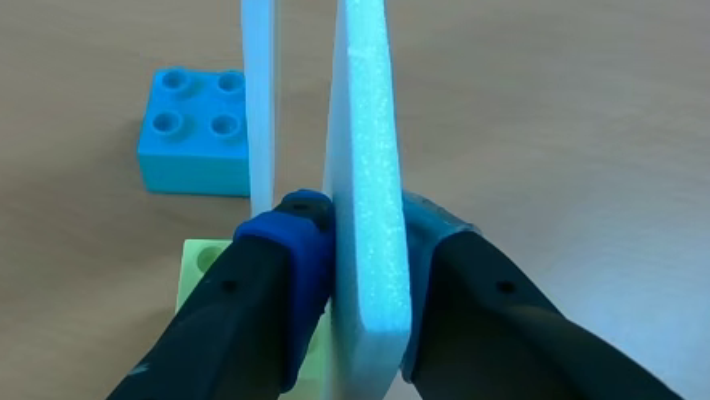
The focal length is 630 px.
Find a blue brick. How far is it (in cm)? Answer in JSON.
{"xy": [191, 129], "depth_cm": 17.4}
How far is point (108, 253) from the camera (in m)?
0.17
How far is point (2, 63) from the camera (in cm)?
21.1
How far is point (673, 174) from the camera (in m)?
0.20
